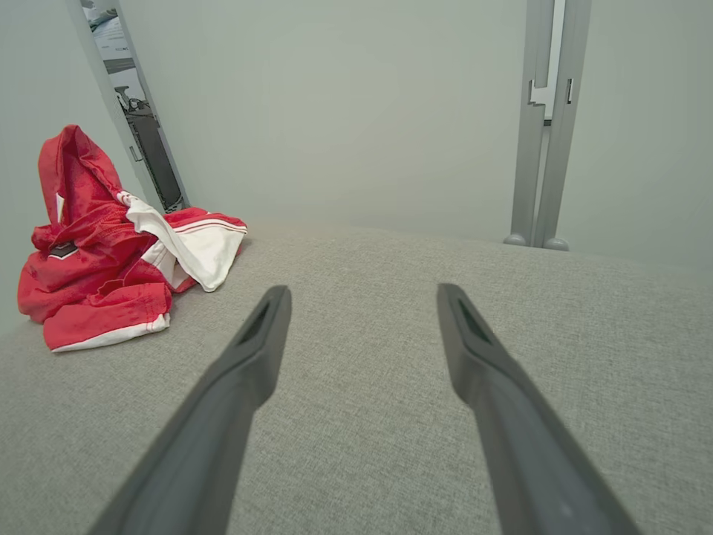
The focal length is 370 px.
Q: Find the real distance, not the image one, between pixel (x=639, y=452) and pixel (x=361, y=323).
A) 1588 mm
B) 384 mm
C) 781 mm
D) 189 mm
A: D
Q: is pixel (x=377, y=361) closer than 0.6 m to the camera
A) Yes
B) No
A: A
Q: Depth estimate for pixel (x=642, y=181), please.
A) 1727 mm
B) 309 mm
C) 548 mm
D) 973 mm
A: C
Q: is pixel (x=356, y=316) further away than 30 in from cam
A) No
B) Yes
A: A
